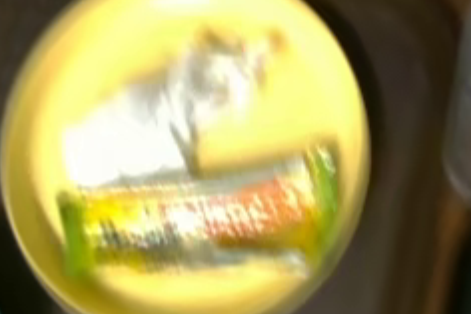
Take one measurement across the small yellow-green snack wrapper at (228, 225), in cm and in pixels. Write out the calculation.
Real size ≈ 13.5 cm
Opposite edges: (67, 256), (335, 205)
Size in pixels = √((335 - 67)² + (256 - 205)²) = 273 px
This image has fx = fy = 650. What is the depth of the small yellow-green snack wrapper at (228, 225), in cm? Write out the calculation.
Depth = focal length · real size / size in pixels = 650 · 13.5 / 273 = 32.1 cm
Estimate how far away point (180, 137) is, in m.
0.33
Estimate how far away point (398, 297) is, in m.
0.28
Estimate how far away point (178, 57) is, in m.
0.34
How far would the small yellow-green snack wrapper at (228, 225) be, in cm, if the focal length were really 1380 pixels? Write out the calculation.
Depth = focal length · real size / size in pixels = 1380 · 13.5 / 273 = 68.2 cm
